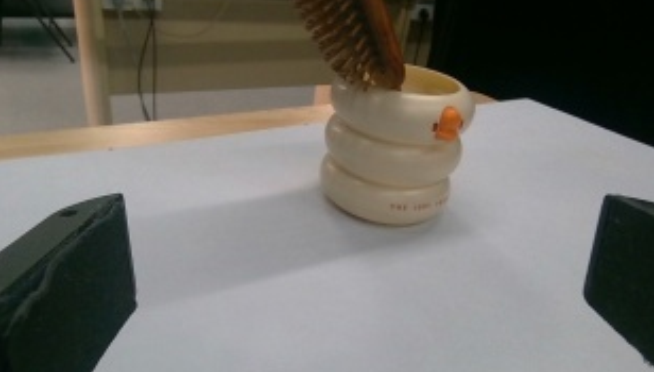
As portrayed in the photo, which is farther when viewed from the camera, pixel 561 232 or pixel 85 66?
pixel 85 66

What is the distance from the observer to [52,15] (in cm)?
299.2

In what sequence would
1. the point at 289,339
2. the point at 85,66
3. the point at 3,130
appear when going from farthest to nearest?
1. the point at 3,130
2. the point at 85,66
3. the point at 289,339

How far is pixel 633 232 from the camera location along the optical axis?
8.7 centimetres

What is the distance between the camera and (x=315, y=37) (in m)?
0.292

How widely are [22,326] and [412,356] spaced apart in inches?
8.35

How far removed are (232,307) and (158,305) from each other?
0.040 m

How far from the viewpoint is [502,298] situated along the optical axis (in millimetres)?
292

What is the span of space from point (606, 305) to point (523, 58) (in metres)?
1.400

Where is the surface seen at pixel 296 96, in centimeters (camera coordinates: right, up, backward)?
(-12.4, 35.4, -184.8)

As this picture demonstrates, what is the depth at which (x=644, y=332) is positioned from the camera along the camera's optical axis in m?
0.085

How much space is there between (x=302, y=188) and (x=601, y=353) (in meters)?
0.232

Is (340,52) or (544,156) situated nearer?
(340,52)

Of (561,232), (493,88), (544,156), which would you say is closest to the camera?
(561,232)

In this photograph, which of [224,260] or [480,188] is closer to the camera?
[224,260]

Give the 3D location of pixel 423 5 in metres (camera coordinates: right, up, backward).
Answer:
(0.388, 0.726, -1.893)

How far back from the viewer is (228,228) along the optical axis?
1.041 feet

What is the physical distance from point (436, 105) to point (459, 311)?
5.13 inches

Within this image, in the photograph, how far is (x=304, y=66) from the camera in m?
1.783

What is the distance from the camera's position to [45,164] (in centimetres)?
36.0

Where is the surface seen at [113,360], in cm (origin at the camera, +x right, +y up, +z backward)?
(-10.1, -8.2, -21.0)

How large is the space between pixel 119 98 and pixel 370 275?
147.3 centimetres

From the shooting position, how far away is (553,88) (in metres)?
1.281
